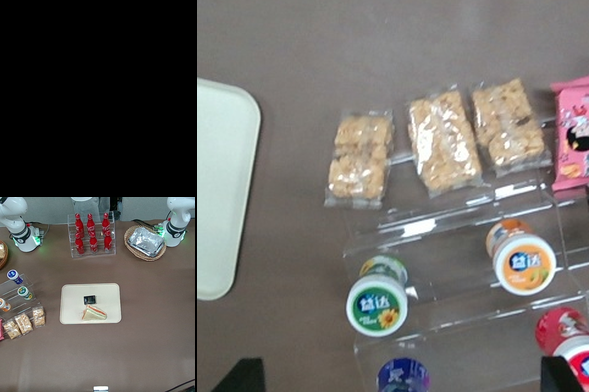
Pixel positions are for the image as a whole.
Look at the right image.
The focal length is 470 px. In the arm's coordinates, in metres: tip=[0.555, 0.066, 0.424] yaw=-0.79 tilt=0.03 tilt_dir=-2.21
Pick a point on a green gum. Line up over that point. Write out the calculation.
Green gum: at (377, 303)
Going straight down, the gripper lands at: (429, 194)
Gap right in the image ≈ -0.046 m
Gap up in the image ≈ -0.081 m
Image right, in the arm's axes = (cos(yaw), sin(yaw)) = (cos(-0.79), sin(-0.79)) = (0.704, -0.710)
Image up, in the arm's axes = (-sin(yaw), cos(yaw)) = (0.710, 0.704)
Move = gap right × image right + gap up × image up = -0.046 × (0.704, -0.710) + (-0.081) × (0.710, 0.704) = (-0.090, -0.024) m
Goal = tip + move = (0.555, 0.066) + (-0.090, -0.024) = (0.465, 0.042) m
Length of the move = √((-0.090)² + (-0.024)²) = 0.093 m
Lined up already (within 0.02 m)? 0.093 ≥ 0.02, so no
